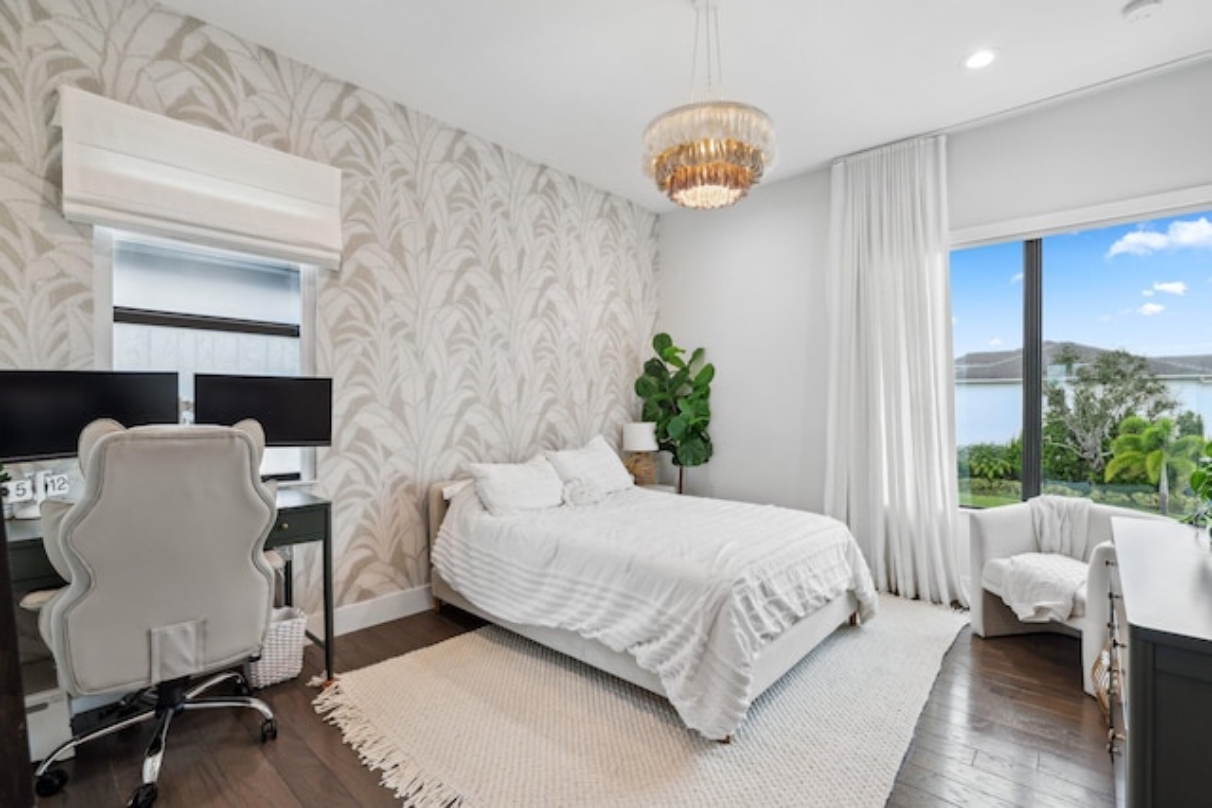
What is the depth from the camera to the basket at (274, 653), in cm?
251.9
